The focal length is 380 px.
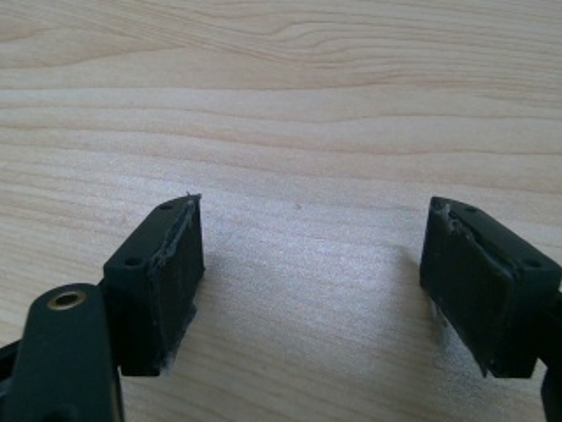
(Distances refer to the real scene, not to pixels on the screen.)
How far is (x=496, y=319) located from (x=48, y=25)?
190mm

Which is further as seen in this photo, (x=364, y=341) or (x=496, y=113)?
(x=496, y=113)

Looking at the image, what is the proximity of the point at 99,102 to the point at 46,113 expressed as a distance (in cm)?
1.8

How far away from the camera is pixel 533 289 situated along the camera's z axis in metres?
0.063

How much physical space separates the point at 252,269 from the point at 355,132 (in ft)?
0.199

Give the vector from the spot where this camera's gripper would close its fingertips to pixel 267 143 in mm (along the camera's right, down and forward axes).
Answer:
(-14, -30, 18)

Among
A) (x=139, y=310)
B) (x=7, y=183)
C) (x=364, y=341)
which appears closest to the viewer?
(x=139, y=310)

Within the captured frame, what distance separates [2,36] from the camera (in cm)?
15.5

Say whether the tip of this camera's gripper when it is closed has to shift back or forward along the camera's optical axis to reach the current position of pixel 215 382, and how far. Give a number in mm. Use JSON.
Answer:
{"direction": "back", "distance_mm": 17}

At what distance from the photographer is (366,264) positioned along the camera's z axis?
0.362 ft

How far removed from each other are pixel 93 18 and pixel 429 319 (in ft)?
0.568

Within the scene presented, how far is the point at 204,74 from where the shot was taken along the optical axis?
145 mm

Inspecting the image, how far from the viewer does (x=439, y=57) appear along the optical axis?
5.96 inches

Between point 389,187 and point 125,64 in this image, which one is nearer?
point 389,187

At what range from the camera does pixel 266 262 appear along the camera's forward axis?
110 millimetres

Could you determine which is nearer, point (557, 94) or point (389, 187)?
point (389, 187)

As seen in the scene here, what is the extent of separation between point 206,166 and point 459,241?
8.0 cm

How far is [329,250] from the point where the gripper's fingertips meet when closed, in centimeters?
0.7

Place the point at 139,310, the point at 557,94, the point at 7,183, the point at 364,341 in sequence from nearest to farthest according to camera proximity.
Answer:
1. the point at 139,310
2. the point at 364,341
3. the point at 7,183
4. the point at 557,94

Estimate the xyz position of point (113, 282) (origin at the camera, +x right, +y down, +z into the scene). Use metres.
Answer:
(-0.029, 0.012, 0.065)

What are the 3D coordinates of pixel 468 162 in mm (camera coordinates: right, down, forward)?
(63, -16, 128)

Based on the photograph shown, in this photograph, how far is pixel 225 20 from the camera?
0.161 m

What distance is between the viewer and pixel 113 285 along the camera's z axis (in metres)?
0.065

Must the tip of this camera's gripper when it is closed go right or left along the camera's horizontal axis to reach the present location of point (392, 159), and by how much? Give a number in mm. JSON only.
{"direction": "right", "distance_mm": 28}

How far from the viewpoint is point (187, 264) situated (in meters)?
0.082

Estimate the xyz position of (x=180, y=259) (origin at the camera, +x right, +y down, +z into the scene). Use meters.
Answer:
(-0.020, 0.010, 0.078)

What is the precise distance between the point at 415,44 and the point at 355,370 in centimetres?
12.8
